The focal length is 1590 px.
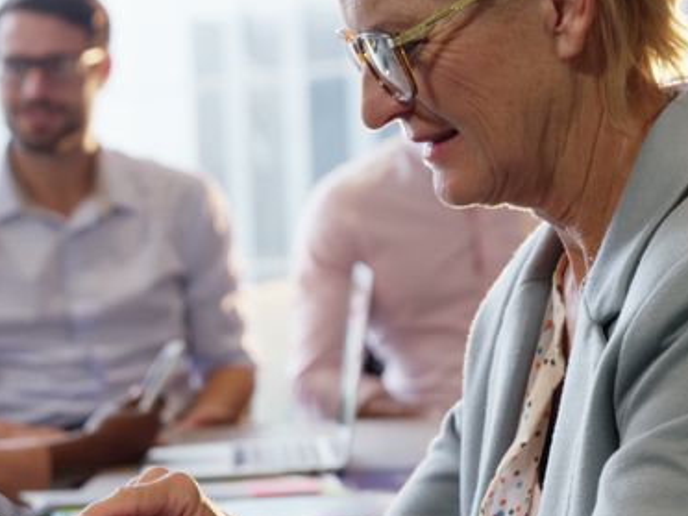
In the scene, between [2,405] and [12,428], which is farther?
[2,405]

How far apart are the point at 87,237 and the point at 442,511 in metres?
1.94

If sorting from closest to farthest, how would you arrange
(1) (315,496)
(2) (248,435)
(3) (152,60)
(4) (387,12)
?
(4) (387,12) → (1) (315,496) → (2) (248,435) → (3) (152,60)

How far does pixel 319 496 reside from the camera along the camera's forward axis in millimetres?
2046

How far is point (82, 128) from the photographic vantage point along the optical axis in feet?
11.3

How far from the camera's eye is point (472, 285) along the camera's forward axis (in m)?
3.41

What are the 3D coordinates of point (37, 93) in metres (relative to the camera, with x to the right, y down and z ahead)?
(-0.64, -0.34, 3.35)

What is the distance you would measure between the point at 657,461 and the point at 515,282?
0.47m

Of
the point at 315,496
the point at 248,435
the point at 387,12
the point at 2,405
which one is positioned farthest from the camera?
the point at 2,405

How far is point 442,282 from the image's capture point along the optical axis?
134 inches

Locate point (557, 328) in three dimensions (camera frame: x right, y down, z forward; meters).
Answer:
(0.20, 0.06, 1.47)

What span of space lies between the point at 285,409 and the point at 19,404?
1.80 m

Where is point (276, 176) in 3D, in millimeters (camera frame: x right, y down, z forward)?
(-210, -253, 4980)

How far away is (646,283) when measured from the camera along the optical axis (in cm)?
116

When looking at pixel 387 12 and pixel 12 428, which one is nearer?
pixel 387 12

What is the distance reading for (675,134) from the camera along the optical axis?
1.26 metres

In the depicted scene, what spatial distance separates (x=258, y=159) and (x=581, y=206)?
3625 millimetres

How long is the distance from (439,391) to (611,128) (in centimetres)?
206

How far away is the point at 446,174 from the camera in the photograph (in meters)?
1.39

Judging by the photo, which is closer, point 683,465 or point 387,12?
point 683,465

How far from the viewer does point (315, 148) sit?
498 centimetres

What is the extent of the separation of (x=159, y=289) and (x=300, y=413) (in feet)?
1.31

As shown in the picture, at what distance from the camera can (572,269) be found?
1459 mm
